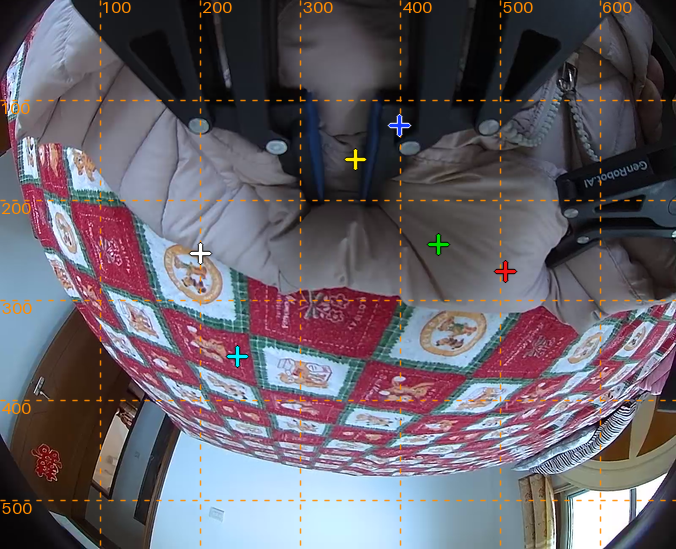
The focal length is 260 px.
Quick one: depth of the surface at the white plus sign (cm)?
14.8 centimetres or so.
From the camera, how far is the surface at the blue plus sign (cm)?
Depth: 6.9 centimetres.
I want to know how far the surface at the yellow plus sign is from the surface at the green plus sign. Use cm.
About 4.9 centimetres.
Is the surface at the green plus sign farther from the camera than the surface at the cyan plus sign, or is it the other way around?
The surface at the cyan plus sign, I'd say.
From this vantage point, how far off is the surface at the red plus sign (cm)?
9.8 centimetres or so.
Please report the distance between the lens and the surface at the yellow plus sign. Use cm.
Its depth is about 10.1 centimetres.
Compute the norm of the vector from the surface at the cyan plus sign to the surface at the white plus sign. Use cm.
I get 11.4 centimetres.
